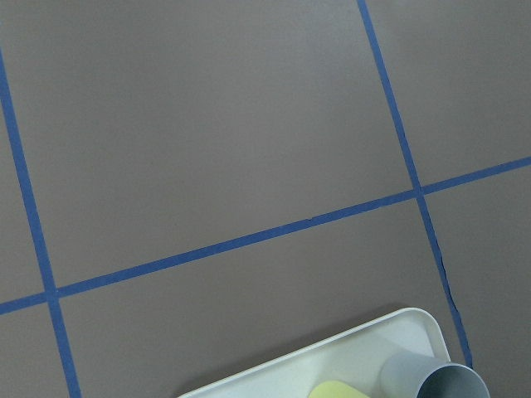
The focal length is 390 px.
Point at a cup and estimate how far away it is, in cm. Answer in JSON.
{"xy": [410, 375], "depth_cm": 36.0}
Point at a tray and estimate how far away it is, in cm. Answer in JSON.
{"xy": [351, 356], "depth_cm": 40.8}
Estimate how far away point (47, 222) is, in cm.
37.6
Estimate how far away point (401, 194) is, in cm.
43.9
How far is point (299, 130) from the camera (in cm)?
42.8
